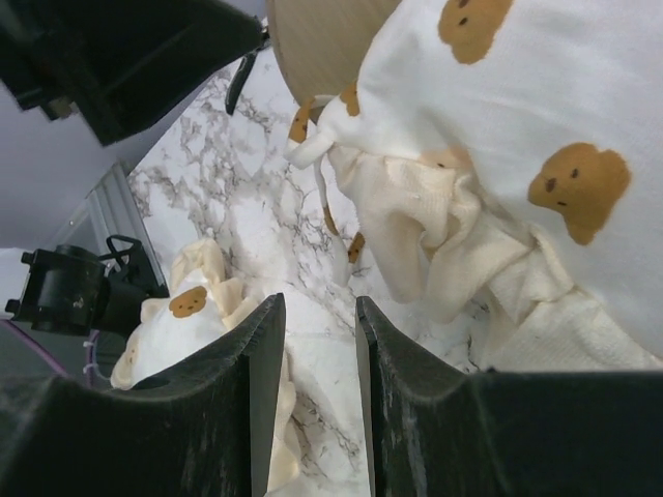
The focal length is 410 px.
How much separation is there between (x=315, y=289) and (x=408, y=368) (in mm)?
317

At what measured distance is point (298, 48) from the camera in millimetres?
196

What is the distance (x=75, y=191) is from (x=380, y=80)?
2.143ft

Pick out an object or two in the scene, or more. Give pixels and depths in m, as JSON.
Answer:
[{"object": "bear-print cushion", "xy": [539, 124], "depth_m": 0.145}, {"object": "small bear-print pillow", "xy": [176, 311], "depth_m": 0.399}]

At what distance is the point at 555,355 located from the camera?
0.161 metres

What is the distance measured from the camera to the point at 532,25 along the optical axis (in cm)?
13.7

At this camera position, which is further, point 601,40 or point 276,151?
point 276,151

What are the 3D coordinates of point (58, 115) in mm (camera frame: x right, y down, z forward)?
(-105, -52, 152)

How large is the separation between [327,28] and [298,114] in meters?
0.055

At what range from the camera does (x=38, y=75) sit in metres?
0.142

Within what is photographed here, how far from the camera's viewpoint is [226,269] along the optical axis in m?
0.465

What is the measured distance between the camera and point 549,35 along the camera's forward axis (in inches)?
5.36

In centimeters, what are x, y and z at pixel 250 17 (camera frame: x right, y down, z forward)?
(-3.6, -10.1, 17.3)

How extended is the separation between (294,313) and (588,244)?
29.6 cm

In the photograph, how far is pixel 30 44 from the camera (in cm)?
12.2

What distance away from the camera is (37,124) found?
57.1 cm

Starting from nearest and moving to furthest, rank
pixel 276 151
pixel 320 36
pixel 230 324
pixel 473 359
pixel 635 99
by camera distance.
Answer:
pixel 635 99 → pixel 320 36 → pixel 473 359 → pixel 230 324 → pixel 276 151

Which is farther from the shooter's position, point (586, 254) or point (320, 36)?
point (320, 36)
